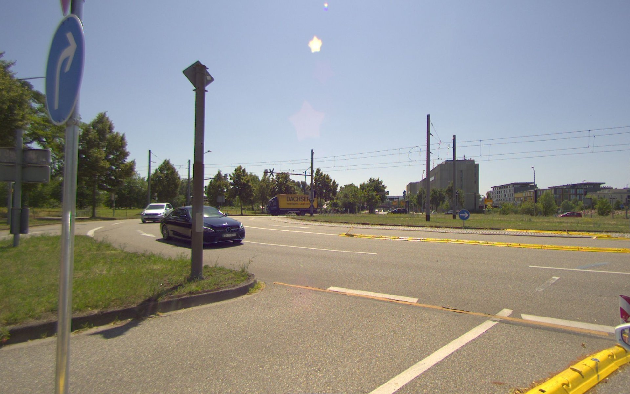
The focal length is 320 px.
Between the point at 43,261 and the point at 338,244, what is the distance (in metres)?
7.66

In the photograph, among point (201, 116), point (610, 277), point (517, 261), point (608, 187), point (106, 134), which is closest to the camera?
point (201, 116)

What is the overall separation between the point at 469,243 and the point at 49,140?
129 ft

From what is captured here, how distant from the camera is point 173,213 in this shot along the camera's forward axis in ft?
41.5

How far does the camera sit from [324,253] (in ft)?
29.8

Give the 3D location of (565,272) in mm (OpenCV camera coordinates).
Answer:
(5189, 1469, 6769)

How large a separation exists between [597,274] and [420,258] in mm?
3523

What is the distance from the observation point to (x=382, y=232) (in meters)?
14.9

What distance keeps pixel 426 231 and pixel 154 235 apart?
485 inches

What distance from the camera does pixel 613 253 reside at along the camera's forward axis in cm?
939

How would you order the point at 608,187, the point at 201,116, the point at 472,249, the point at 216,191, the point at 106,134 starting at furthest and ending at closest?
the point at 216,191, the point at 608,187, the point at 106,134, the point at 472,249, the point at 201,116

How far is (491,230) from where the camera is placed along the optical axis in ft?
51.4

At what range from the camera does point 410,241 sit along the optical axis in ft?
38.7

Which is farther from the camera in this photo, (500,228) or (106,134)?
(106,134)

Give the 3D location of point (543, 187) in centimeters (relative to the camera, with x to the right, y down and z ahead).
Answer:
(5157, -249, 7380)

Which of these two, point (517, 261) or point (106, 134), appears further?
point (106, 134)

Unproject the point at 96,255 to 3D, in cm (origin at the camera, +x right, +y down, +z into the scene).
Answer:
(-528, 130, 772)

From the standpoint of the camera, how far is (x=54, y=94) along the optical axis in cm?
183

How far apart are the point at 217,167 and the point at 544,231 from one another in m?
63.9

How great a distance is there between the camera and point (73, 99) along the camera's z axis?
1823 mm

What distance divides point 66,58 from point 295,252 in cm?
818

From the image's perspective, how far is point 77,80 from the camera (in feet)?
5.98

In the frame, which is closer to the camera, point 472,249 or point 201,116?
point 201,116
